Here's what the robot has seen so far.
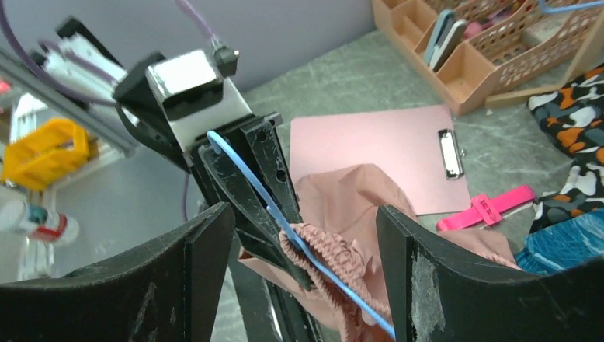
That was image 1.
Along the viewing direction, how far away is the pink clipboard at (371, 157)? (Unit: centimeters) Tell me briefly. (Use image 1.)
Looks like 62.6 cm.
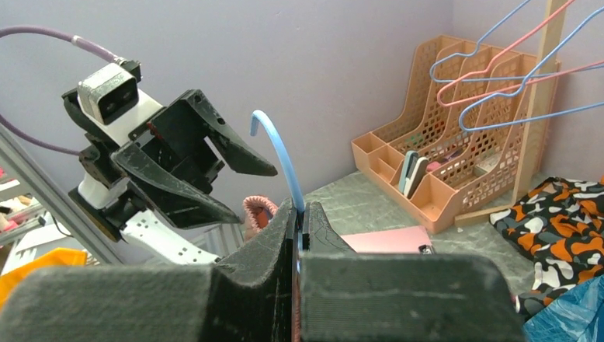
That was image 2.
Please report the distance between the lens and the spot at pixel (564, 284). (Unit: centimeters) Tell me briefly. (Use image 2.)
Looks like 48.0 cm.
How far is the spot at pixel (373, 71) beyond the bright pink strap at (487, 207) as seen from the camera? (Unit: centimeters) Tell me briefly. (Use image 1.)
About 20.5 cm further away.
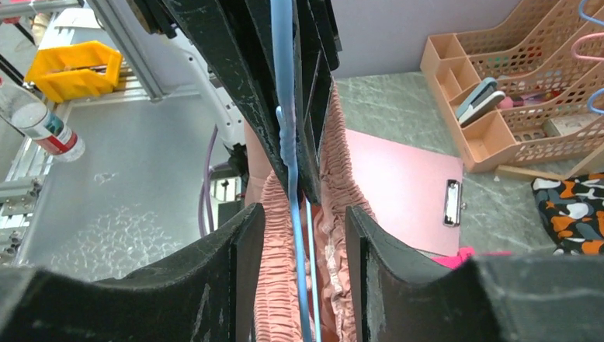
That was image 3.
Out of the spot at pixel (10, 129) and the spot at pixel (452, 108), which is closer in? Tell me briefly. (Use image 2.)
The nearer one is the spot at pixel (10, 129).
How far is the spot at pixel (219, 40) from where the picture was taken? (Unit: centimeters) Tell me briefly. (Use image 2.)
About 68.9 cm from the camera.
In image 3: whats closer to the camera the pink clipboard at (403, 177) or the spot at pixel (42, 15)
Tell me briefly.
That's the pink clipboard at (403, 177).
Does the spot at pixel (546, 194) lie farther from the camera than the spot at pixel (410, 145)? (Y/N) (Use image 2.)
N
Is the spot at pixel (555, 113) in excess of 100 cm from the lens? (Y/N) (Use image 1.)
N
